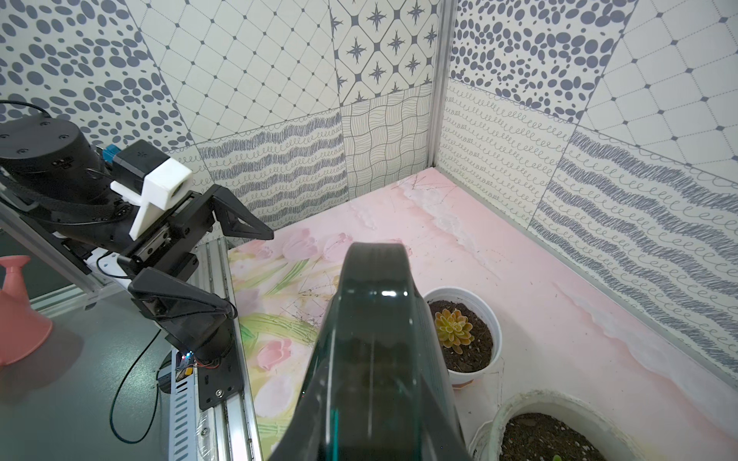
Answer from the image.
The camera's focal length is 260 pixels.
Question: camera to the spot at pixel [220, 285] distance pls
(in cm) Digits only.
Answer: 62.0

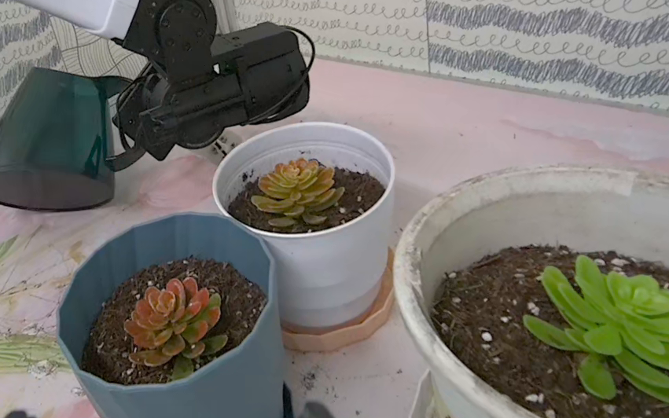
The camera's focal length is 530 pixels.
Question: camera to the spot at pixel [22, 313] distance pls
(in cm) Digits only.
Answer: 48.1

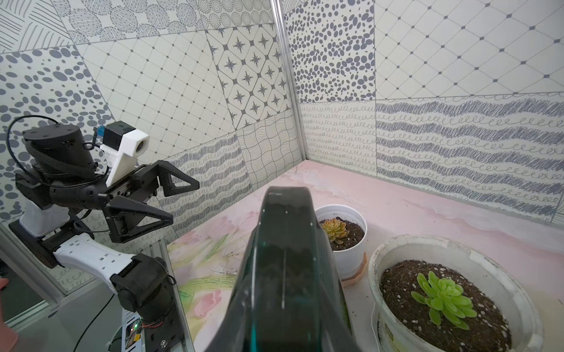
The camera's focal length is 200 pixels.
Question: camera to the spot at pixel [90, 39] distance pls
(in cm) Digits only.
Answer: 52.3

